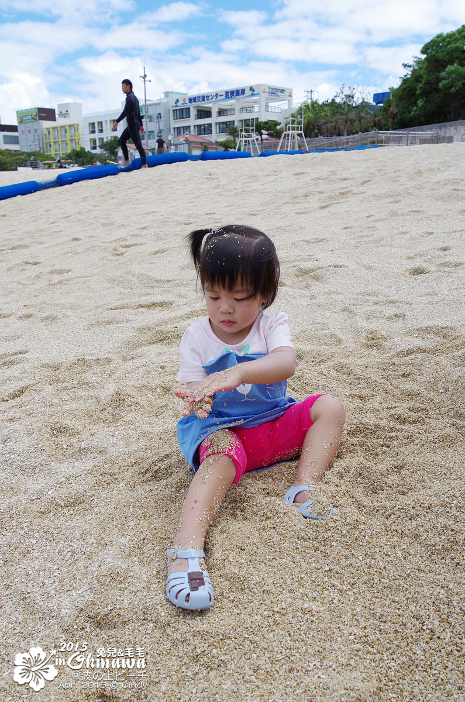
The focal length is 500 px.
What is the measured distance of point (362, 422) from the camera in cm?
171

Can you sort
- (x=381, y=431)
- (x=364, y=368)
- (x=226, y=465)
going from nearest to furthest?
(x=226, y=465)
(x=381, y=431)
(x=364, y=368)

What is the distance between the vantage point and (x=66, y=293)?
337 centimetres

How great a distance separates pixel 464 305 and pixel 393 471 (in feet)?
4.51

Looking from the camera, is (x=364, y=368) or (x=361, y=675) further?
(x=364, y=368)

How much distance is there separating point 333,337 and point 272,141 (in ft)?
89.6

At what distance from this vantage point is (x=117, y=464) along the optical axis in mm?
1616

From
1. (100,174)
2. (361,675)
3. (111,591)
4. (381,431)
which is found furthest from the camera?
(100,174)

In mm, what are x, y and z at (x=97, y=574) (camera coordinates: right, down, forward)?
(-314, 522, 1167)

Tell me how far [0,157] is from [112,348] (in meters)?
49.4

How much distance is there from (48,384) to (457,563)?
1.69 m

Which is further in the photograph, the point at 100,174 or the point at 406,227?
the point at 100,174

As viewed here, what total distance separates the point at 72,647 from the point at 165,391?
1.15m

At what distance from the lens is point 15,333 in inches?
108

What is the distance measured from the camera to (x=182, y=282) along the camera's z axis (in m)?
3.36

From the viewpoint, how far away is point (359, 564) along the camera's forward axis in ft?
3.74

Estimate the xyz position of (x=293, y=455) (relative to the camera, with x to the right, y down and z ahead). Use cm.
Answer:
(20, 34, 163)

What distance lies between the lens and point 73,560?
1218mm

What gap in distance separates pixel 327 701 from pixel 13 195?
877 cm

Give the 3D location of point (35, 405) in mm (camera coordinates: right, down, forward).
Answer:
(-783, 215, 1982)

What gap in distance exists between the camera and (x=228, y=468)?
1.40 m

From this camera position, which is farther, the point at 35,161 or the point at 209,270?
the point at 35,161

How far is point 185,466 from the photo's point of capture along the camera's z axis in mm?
1597
